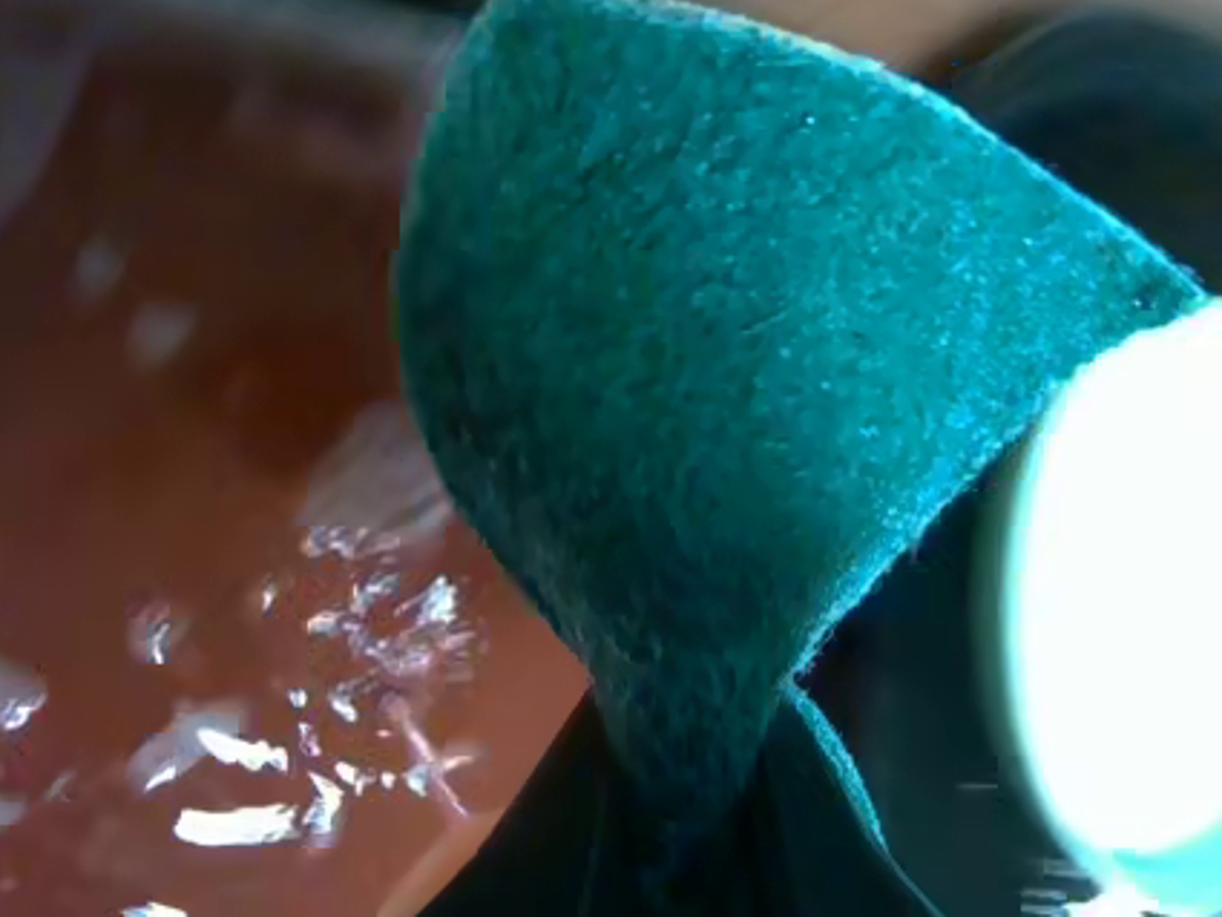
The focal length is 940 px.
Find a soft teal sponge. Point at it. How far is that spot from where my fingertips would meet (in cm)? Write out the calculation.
Where the fingertips would meet: pixel (675, 732), depth ≈ 9.5 cm
Soft teal sponge: pixel (754, 286), depth ≈ 7.2 cm
Ahead = object depth - fingertip depth = 7.2 - 9.5 = -2.3 cm
Right of the fingertips ≈ 0.6 cm
Down from the fingertips ≈ -4.3 cm
Distance = √(ahead² + right² + down²) = √((-2.3)² + 0.6² + (-4.3)²) = 4.9 cm
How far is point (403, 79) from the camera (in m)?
0.184
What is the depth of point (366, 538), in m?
0.176
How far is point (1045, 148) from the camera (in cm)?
29.1
